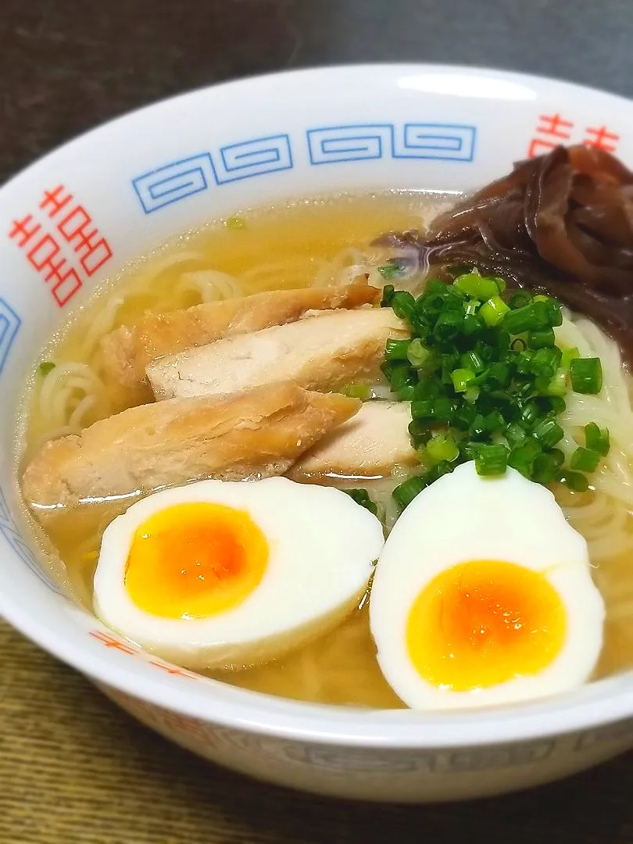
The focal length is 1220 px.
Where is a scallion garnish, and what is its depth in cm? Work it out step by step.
Location: (488, 383)
Edge pixels: (391, 285), (581, 489)
Size in the image = sqrt((581 - 391)^2 + (489 - 285)^2) = 279 px
Actual size: about 5.8 cm
Depth = focal length * actual size / size in the image = 1220 * 5.8 / 279 = 25.4 cm
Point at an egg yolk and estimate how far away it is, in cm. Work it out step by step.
Location: (485, 625)
Edge pixels: (408, 644), (563, 607)
Size in the image = sqrt((563 - 408)^2 + (644 - 607)^2) = 159 px
Actual size: about 2.8 cm
Depth = focal length * actual size / size in the image = 1220 * 2.8 / 159 = 21.5 cm
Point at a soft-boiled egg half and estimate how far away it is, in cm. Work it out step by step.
Location: (234, 569)
Edge pixels: (94, 591), (383, 541)
Size in the image = sqrt((383 - 94)^2 + (591 - 541)^2) = 293 px
Actual size: about 5.4 cm
Depth = focal length * actual size / size in the image = 1220 * 5.4 / 293 = 22.5 cm
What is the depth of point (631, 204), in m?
0.274
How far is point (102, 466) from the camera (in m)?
0.245
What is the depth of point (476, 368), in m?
0.248
